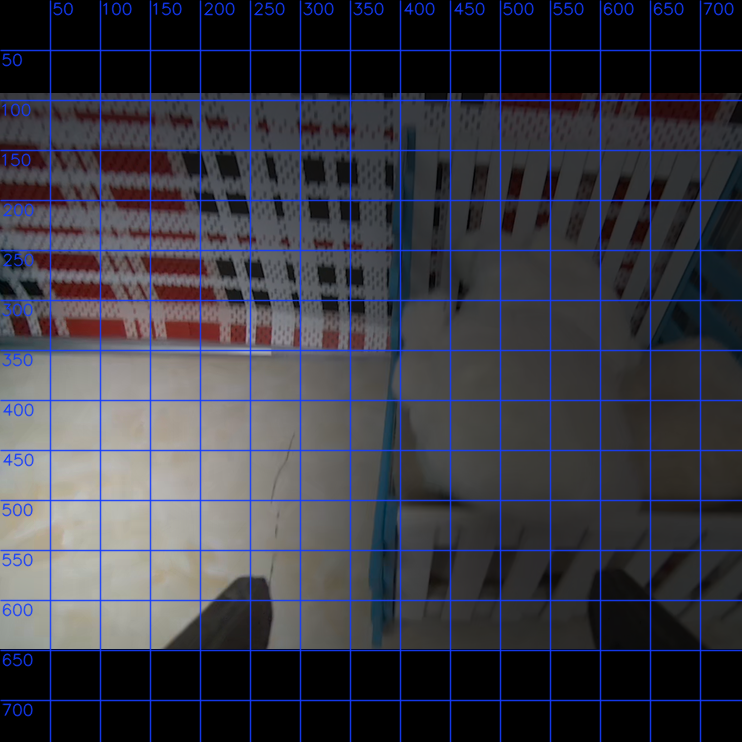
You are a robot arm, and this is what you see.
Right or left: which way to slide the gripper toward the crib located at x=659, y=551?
Right
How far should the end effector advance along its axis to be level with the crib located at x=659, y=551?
10.4 centimetres
